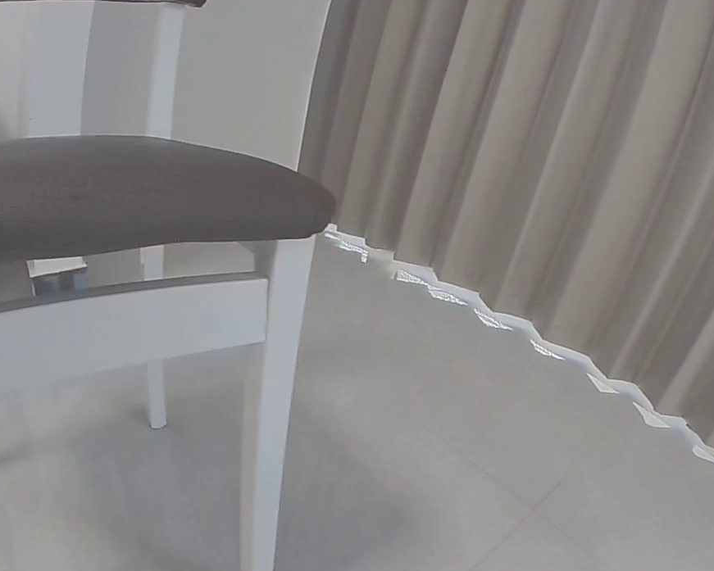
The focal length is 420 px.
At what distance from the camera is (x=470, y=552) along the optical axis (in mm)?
503

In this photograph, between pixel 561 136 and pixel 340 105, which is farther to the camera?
pixel 340 105

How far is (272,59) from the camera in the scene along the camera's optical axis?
1.861m

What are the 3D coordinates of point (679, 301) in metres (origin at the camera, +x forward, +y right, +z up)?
(1.004, 0.887, 0.005)

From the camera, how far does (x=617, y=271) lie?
45.26 inches

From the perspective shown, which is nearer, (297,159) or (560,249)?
(560,249)

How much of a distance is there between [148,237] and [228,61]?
1.867m

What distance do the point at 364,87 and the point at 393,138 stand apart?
0.345 meters

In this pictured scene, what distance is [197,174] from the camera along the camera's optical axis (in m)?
0.204

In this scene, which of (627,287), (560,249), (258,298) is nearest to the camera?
(258,298)

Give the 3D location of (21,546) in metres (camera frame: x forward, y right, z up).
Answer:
(0.380, -0.433, -0.289)

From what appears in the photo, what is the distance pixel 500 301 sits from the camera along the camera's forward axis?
139.1 centimetres

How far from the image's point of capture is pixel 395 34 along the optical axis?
1692 millimetres

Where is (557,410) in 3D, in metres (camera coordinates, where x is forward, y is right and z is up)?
(0.938, 0.494, -0.286)

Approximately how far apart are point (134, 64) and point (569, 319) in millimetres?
1773

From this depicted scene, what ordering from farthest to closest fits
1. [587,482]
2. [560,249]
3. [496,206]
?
[496,206]
[560,249]
[587,482]

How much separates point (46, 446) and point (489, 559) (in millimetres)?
703

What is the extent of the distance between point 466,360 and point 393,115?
3.581 ft

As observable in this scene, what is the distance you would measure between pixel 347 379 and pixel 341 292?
521 mm

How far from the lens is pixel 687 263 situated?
0.978 m

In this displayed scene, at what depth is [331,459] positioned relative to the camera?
64.3 centimetres

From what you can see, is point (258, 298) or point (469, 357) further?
point (469, 357)

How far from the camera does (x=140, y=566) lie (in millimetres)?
401
